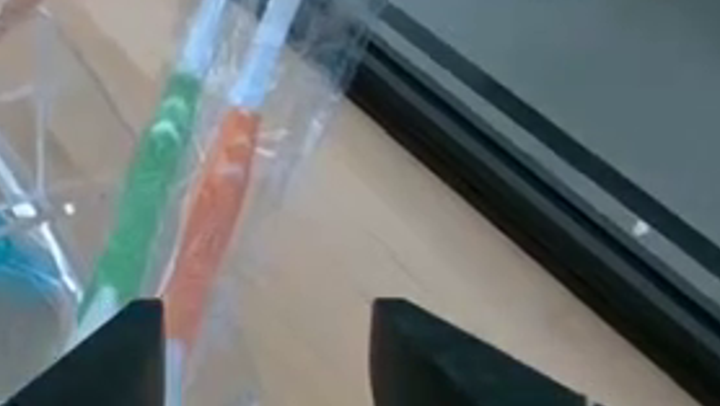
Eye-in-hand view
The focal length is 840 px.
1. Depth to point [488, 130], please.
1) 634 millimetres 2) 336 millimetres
2)
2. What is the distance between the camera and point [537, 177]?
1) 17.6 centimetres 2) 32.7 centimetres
2)
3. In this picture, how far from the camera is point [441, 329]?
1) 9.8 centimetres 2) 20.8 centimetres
1)
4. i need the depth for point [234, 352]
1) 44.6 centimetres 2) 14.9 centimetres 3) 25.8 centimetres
3)
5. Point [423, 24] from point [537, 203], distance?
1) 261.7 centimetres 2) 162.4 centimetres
2)
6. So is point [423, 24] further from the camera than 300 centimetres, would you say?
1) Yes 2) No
2)
